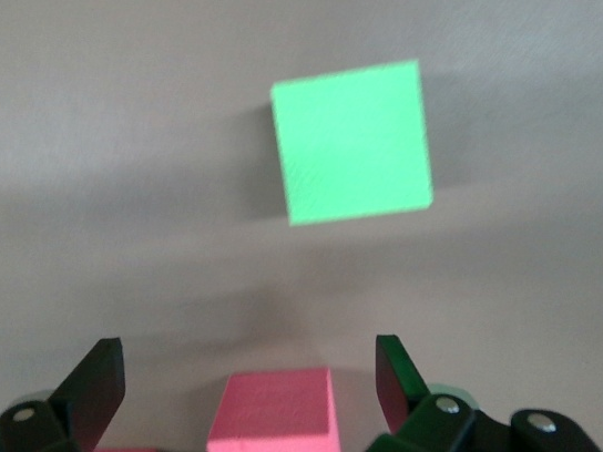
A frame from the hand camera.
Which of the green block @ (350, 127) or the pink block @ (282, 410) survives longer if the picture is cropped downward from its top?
The pink block.
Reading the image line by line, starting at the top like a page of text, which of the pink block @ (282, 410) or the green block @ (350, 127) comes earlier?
The green block.
